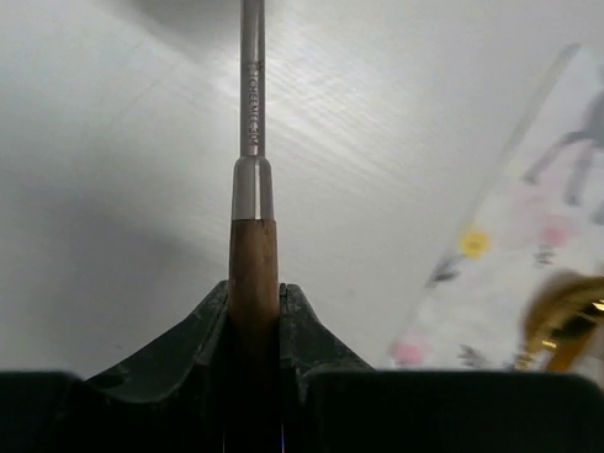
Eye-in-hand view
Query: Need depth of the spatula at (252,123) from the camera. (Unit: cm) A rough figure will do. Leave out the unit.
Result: 12
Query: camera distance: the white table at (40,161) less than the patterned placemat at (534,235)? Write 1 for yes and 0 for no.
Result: 1
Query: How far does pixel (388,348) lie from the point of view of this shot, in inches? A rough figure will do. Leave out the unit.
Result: 10
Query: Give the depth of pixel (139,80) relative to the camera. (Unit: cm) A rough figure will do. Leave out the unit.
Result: 20
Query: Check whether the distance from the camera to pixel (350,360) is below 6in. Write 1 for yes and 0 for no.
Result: 1
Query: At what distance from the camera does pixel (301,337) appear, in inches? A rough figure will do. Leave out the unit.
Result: 4
